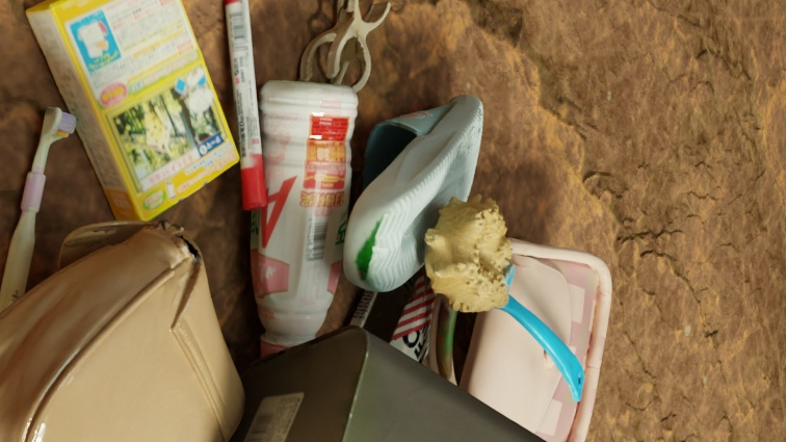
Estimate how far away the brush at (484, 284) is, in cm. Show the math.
Edge pixels: (471, 198), (579, 401)
Actual span across the view ≈ 17.3 cm
Apparent span = sqrt((579 - 471)^2 + (401 - 198)^2) = 230 px
Focal length ≈ 950 px
Distance = focal length * actual span / apparent span = 950 * 17.3 / 230 = 71.5 cm
